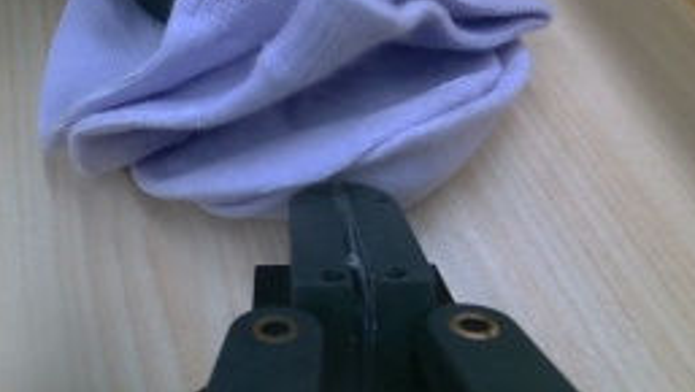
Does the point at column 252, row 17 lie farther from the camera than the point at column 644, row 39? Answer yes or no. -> no
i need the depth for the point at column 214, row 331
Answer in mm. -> The picture puts the point at column 214, row 331 at a depth of 107 millimeters.
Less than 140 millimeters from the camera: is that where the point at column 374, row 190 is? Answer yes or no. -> yes
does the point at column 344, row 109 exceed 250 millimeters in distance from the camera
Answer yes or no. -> no
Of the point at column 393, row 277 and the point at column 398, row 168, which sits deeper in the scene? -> Comparing the point at column 398, row 168 and the point at column 393, row 277, the more distant object is the point at column 398, row 168.
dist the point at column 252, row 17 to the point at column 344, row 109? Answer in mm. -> The point at column 344, row 109 lies at a distance from the point at column 252, row 17 of about 22 millimeters.
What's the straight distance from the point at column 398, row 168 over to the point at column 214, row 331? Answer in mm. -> As the crow flies, the point at column 398, row 168 to the point at column 214, row 331 is 45 millimeters.
